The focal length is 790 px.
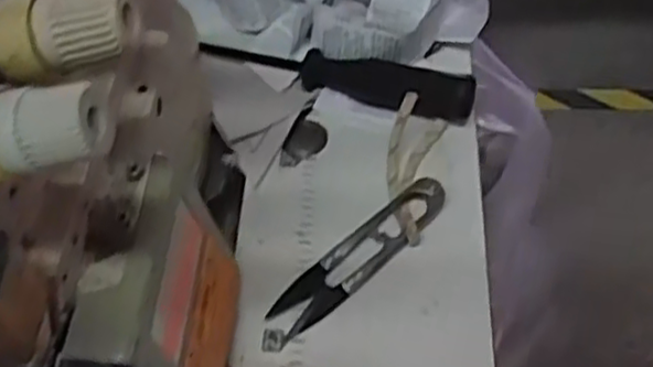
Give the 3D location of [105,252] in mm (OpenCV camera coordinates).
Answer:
(-73, 23, 259)

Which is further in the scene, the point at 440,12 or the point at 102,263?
the point at 440,12

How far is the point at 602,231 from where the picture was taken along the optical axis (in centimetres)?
118.1

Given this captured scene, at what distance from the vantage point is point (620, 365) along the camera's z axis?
1.105 metres

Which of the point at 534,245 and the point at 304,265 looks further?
the point at 534,245

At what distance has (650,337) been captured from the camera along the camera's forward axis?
3.688ft

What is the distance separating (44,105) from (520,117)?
36.0 cm

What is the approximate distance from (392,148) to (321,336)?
10.3cm

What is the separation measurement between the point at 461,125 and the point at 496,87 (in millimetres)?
107

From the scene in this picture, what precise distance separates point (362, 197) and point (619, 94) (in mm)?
1158

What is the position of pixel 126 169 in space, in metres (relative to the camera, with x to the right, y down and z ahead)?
(-0.069, -0.005, 0.272)

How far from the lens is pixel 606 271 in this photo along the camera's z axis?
45.14 inches

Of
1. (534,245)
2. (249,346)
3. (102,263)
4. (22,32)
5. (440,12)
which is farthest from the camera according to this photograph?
(534,245)

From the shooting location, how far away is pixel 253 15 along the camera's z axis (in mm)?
437

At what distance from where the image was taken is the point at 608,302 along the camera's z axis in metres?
1.130

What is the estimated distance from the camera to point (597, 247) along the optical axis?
115.7 cm

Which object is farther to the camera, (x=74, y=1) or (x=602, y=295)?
(x=602, y=295)

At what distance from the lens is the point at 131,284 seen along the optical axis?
25.0 cm

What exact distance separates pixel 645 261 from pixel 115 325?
1.087 meters

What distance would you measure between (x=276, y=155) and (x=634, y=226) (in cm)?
95.1

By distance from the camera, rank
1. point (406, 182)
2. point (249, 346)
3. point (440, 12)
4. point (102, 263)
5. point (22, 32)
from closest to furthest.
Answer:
point (22, 32)
point (102, 263)
point (249, 346)
point (406, 182)
point (440, 12)

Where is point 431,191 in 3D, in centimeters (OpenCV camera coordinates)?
(5.0, 0.4, 37.3)

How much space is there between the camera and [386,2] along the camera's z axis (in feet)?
1.397
